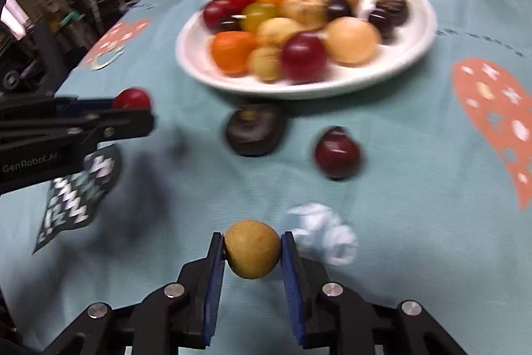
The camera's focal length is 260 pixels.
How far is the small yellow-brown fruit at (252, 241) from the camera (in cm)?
11.9
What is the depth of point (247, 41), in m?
0.20
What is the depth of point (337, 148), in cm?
14.7
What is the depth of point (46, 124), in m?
0.09
